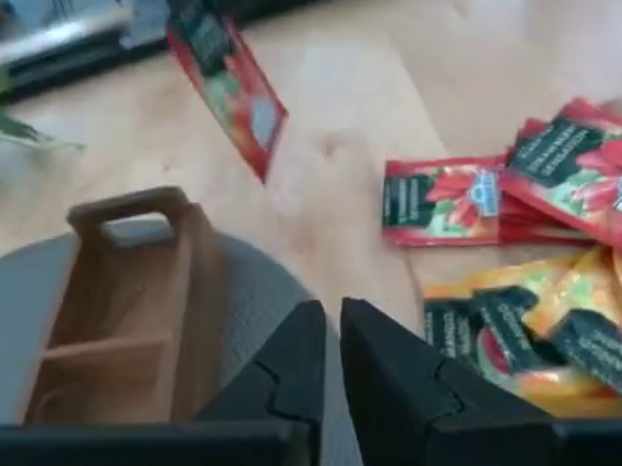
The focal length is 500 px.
The direct distance between the surface at (581,130) and the surface at (159,26) works out to 41.8cm.
In camera coordinates, the surface at (317,306) has a depth of 10.2cm.
The distance from the camera to the surface at (581,130) is 25.9cm.
